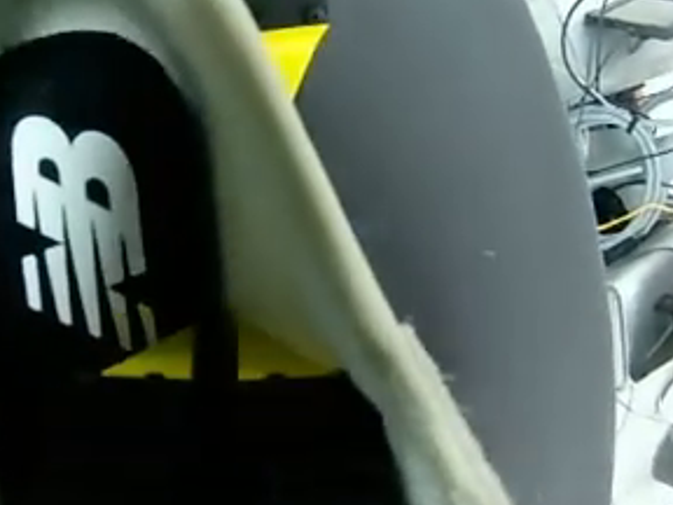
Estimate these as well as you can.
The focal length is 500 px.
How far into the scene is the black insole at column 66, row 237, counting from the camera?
About 9.3 cm

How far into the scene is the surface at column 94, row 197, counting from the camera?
About 9.4 cm

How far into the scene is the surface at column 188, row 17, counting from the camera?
About 5.9 cm

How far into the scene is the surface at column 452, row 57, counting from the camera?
About 17.1 cm

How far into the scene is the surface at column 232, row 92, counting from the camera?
About 6.7 cm

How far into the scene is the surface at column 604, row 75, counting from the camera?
About 76.2 cm

